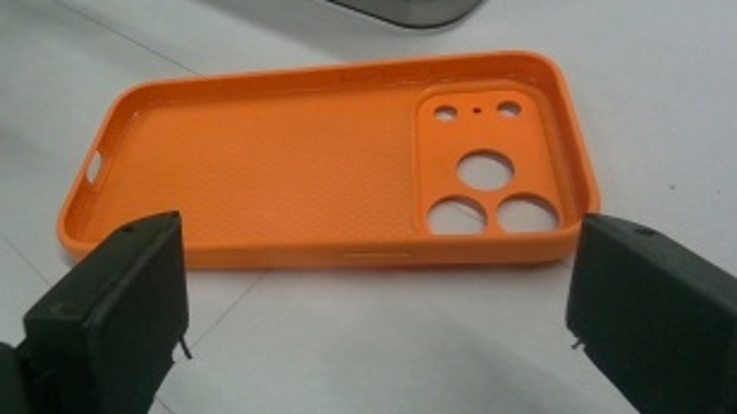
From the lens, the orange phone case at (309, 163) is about 17 cm away.
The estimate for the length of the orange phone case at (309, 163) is 16 cm.
